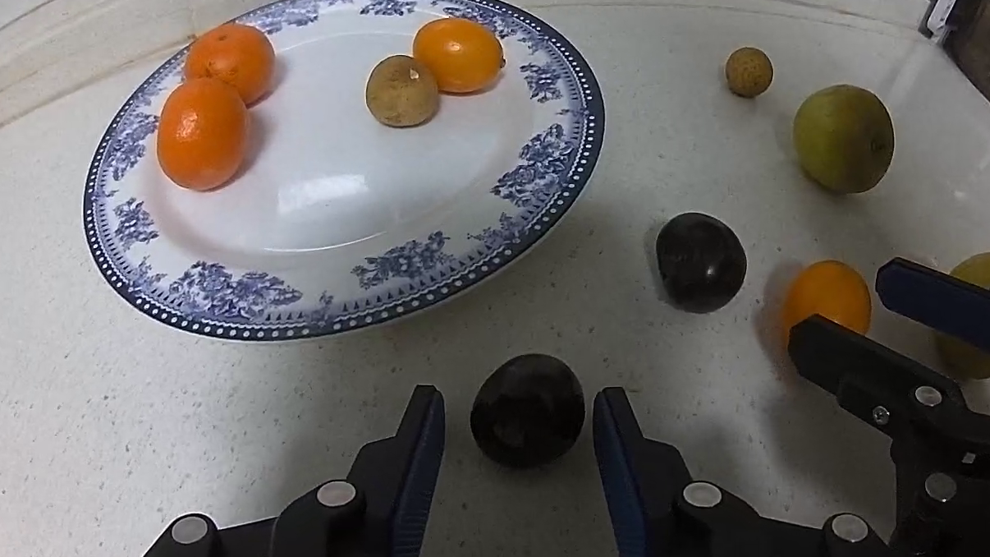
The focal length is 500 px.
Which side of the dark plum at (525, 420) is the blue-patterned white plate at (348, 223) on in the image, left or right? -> left
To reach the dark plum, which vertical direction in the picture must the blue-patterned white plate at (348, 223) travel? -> down
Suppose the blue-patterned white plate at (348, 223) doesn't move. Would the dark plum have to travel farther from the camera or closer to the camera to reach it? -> farther
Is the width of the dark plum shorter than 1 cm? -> no
